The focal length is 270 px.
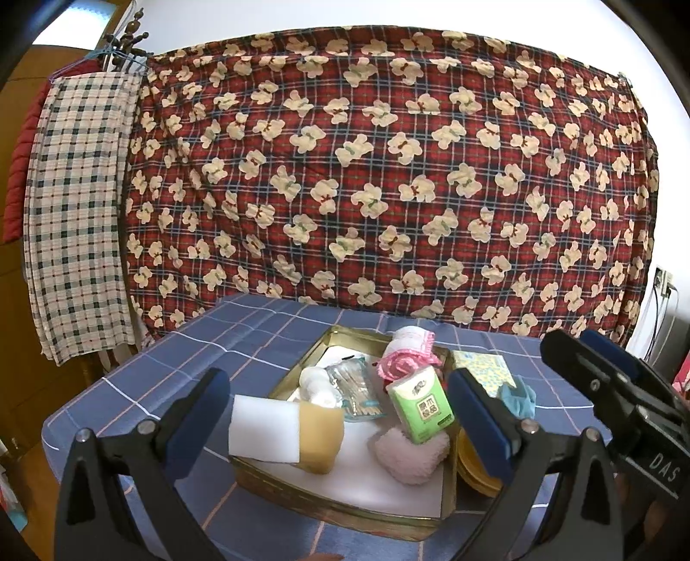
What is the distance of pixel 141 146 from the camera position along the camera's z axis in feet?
1.89

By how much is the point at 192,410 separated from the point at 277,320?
476 mm

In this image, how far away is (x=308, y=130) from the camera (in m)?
0.50

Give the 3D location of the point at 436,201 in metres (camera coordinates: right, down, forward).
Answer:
(0.202, -0.191, 0.489)

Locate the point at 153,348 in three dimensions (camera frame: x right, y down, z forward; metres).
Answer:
(-0.318, 0.092, 0.368)

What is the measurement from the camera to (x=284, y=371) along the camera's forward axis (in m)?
0.38

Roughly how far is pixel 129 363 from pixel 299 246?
42.6 centimetres

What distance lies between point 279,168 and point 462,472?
2.020 ft

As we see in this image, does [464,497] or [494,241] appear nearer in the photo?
[464,497]

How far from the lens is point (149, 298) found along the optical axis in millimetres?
719

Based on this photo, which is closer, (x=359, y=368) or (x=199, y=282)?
(x=359, y=368)

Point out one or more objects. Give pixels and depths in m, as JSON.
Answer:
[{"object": "pink puff", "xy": [407, 453], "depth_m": 0.214}, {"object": "gold metal tin", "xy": [258, 483], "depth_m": 0.172}, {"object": "blue checked tablecloth", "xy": [181, 358], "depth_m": 0.360}]

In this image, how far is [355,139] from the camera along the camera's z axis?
48.6 cm

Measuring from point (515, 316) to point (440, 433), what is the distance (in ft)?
1.56

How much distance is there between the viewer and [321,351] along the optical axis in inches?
15.75

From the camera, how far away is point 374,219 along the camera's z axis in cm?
52.6

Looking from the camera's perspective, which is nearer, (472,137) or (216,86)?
(472,137)

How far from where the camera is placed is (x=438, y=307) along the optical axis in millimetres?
578
